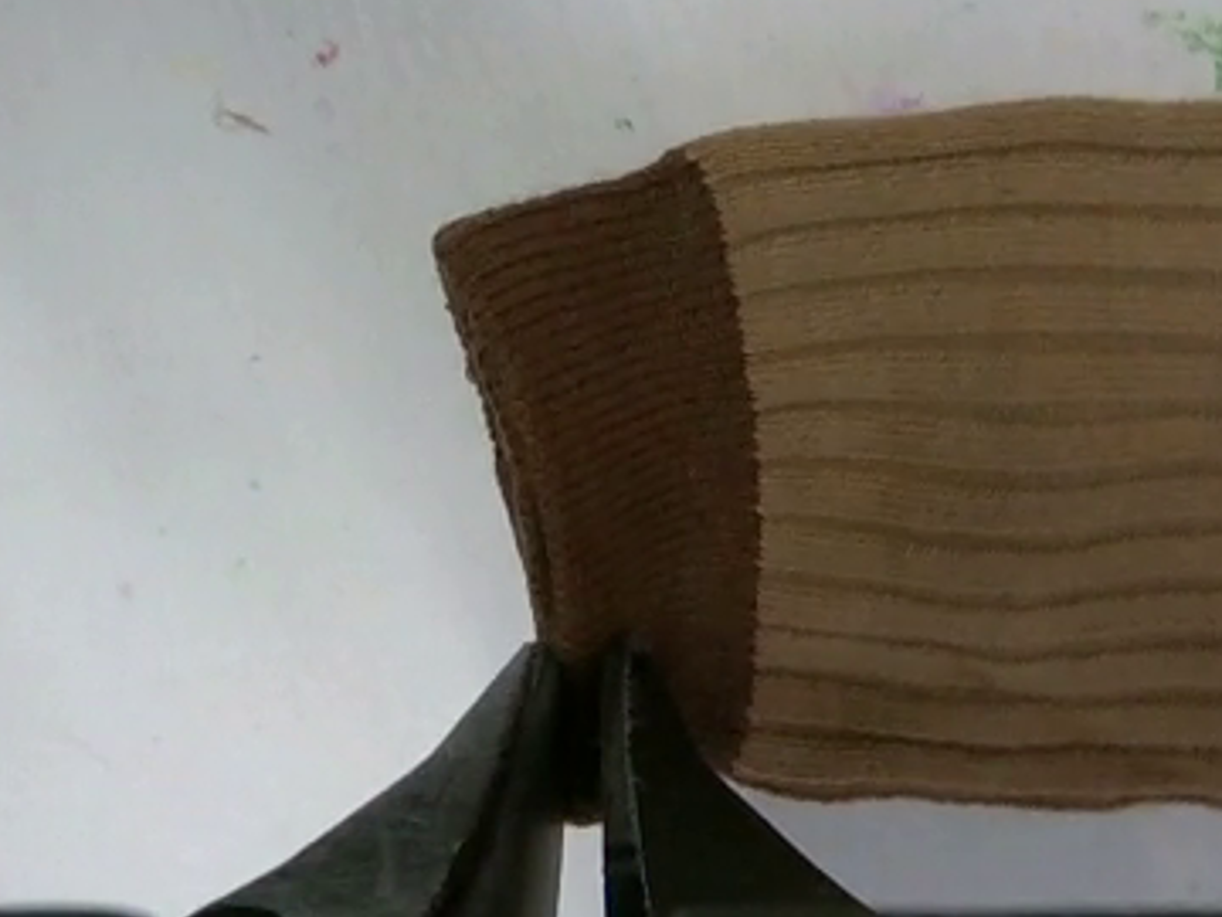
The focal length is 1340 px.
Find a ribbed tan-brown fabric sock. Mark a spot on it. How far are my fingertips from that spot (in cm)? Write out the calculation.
Where the fingertips would meet: at (584, 676), depth ≈ 14.9 cm
Ribbed tan-brown fabric sock: at (1023, 450), depth ≈ 14.1 cm
Forward = object depth - fingertip depth = 14.1 - 14.9 = -0.8 cm
Right of the fingertips ≈ 4.7 cm
Down from the fingertips ≈ -2.5 cm
Total distance = √(forward² + right² + down²) = √((-0.8)² + 4.7² + (-2.5)²) = 5.4 cm
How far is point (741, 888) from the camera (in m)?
0.082
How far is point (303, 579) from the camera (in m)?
0.185
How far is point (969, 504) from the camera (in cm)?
14.4
